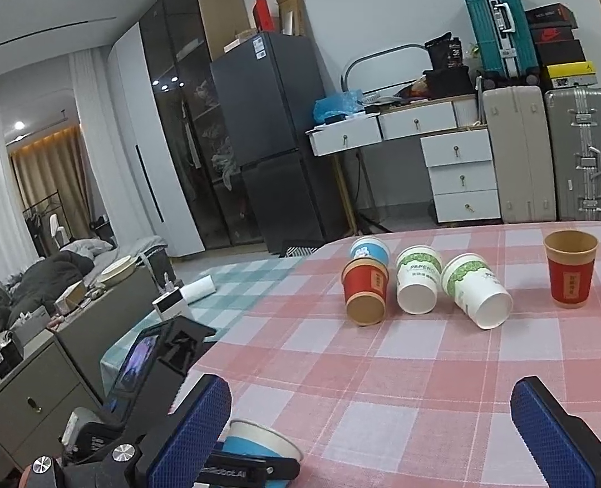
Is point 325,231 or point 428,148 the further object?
point 325,231

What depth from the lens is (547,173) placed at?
4.749 feet

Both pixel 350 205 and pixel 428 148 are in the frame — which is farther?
pixel 350 205

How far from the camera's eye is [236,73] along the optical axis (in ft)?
7.209

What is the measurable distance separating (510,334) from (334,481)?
25.6cm

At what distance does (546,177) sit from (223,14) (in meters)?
2.730

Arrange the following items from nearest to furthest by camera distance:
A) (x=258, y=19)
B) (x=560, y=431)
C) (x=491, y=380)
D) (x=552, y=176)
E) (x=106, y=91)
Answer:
1. (x=560, y=431)
2. (x=491, y=380)
3. (x=552, y=176)
4. (x=258, y=19)
5. (x=106, y=91)

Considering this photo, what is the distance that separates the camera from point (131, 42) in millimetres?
2843

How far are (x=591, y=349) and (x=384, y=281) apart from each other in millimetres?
308

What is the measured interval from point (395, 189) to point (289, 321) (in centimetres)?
214.2

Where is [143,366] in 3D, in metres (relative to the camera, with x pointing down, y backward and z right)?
(0.068, -0.178, -0.096)

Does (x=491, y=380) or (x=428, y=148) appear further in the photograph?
(x=428, y=148)

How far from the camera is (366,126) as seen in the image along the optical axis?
1.924 meters

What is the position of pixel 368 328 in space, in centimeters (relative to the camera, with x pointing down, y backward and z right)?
(11.3, -44.2, 9.0)

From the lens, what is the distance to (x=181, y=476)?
0.238ft

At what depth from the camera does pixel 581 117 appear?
119.2 centimetres

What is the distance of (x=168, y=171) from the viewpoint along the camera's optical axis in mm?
3204

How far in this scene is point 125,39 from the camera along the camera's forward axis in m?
2.877

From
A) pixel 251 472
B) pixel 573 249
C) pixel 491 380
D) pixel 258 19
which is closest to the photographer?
pixel 251 472

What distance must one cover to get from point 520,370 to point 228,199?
9.409ft

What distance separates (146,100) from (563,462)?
3.725 meters

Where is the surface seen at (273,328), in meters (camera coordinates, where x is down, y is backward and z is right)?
(0.128, -0.517, -0.044)

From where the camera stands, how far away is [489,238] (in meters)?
0.594
